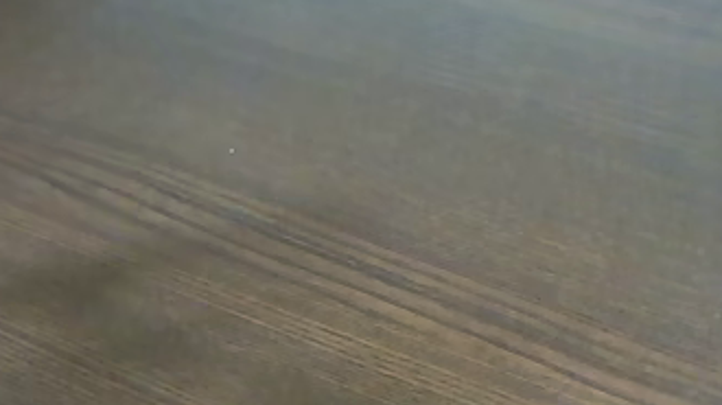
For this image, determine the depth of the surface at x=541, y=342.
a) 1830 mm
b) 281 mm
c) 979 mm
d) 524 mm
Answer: b
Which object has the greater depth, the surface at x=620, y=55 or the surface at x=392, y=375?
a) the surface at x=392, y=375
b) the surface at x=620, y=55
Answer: b
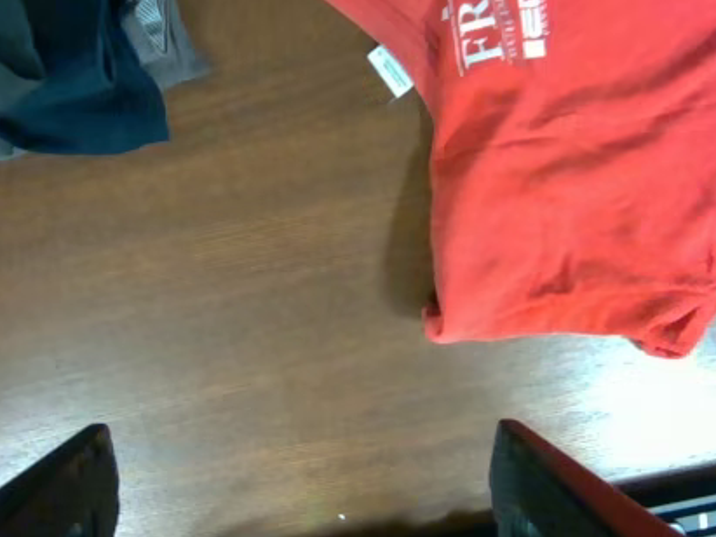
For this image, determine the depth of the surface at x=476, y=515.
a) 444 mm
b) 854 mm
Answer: a
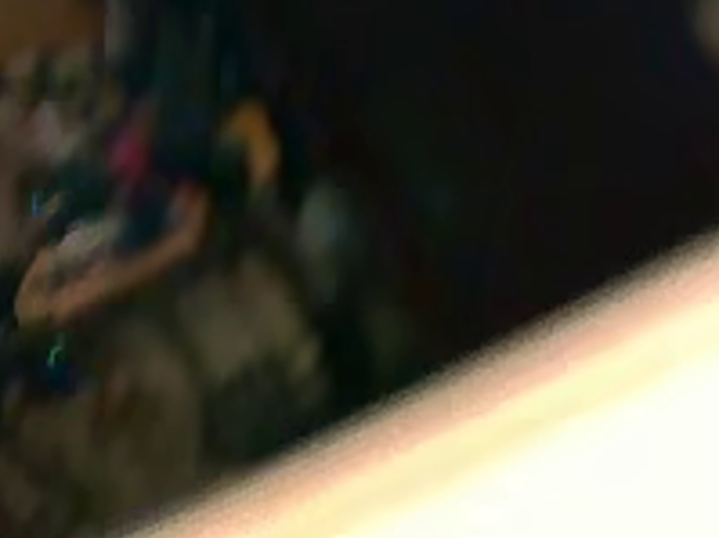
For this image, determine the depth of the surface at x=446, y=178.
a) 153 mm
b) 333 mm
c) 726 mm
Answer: c
